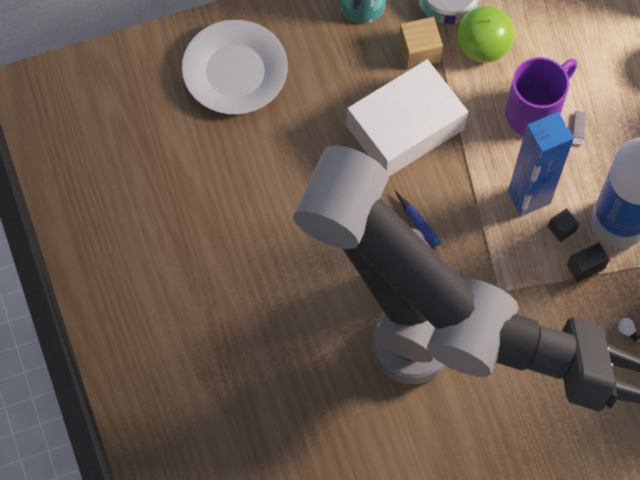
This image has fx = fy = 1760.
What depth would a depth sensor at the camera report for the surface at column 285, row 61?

2.42 m.

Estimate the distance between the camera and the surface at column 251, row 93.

2.42 m.

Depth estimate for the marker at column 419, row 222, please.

2.34 m.

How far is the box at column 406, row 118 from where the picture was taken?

2.35 m.

